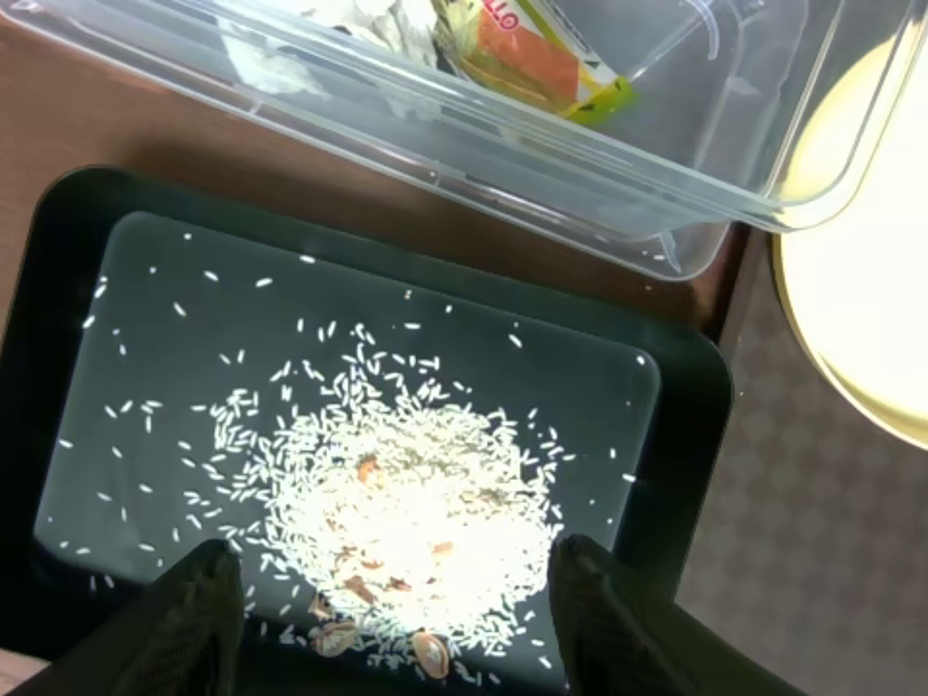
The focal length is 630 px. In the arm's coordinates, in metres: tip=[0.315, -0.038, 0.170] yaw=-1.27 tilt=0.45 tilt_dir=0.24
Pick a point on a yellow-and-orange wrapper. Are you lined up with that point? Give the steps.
Yellow-and-orange wrapper: pixel (511, 45)
Spot straight below the gripper: (374, 424)
Offset right in the picture ~ 0.054 m
Offset up in the picture ~ 0.155 m
Picture right, in the arm's axes = (cos(yaw), sin(yaw)) = (cos(-1.27), sin(-1.27)) = (0.296, -0.955)
Picture up, in the arm's axes = (-sin(yaw), cos(yaw)) = (0.955, 0.296)
Move = offset right * picture right + offset up * picture up = 0.054 * (0.296, -0.955) + 0.155 * (0.955, 0.296) = (0.164, -0.006) m
Goal = tip + move = (0.315, -0.038) + (0.164, -0.006) = (0.479, -0.044) m
Length of the move = sqrt(0.164**2 + (-0.006)**2) = 0.164 m
Lined up (within 0.02 m)? 0.164 >= 0.02, so no
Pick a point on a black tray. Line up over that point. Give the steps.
Black tray: pixel (22, 602)
Spot straight below the gripper: (374, 424)
Offset right in the picture ~ -0.147 m
Offset up in the picture ~ -0.076 m
Picture right, in the arm's axes = (cos(yaw), sin(yaw)) = (cos(-1.27), sin(-1.27)) = (0.296, -0.955)
Picture up, in the arm's axes = (-sin(yaw), cos(yaw)) = (0.955, 0.296)
Move = offset right * picture right + offset up * picture up = -0.147 * (0.296, -0.955) + (-0.076) * (0.955, 0.296) = (-0.116, 0.118) m
Goal = tip + move = (0.315, -0.038) + (-0.116, 0.118) = (0.199, 0.080) m
Length of the move = sqrt((-0.116)**2 + 0.118**2) = 0.165 m
Lined up already (within 0.02 m)? 0.165 >= 0.02, so no
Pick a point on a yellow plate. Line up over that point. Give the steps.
Yellow plate: pixel (890, 277)
Spot straight below the gripper: (374, 424)
Offset right in the picture ~ 0.224 m
Offset up in the picture ~ 0.064 m
Picture right, in the arm's axes = (cos(yaw), sin(yaw)) = (cos(-1.27), sin(-1.27)) = (0.296, -0.955)
Picture up, in the arm's axes = (-sin(yaw), cos(yaw)) = (0.955, 0.296)
Move = offset right * picture right + offset up * picture up = 0.224 * (0.296, -0.955) + 0.064 * (0.955, 0.296) = (0.127, -0.195) m
Goal = tip + move = (0.315, -0.038) + (0.127, -0.195) = (0.442, -0.233) m
Length of the move = sqrt(0.127**2 + (-0.195)**2) = 0.233 m
Lined up already (within 0.02 m)? 0.233 >= 0.02, so no
